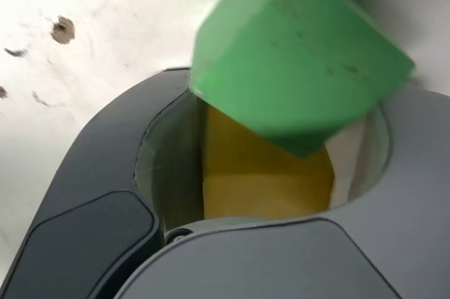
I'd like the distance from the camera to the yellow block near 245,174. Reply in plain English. Measured from the camera, the yellow block near 245,174 is 0.111 metres away.
